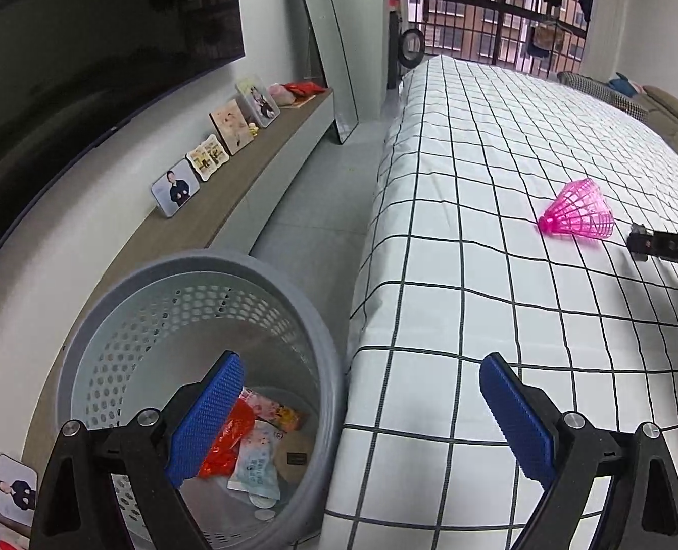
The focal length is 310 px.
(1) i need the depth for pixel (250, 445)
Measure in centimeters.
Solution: around 34.2 centimeters
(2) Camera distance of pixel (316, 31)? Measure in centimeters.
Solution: around 135.8 centimeters
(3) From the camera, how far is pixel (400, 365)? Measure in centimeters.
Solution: around 15.6 centimeters
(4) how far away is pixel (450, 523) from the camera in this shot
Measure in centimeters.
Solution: around 10.1 centimeters
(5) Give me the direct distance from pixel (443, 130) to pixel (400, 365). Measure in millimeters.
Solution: around 315 millimeters
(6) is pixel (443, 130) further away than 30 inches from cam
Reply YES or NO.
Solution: NO
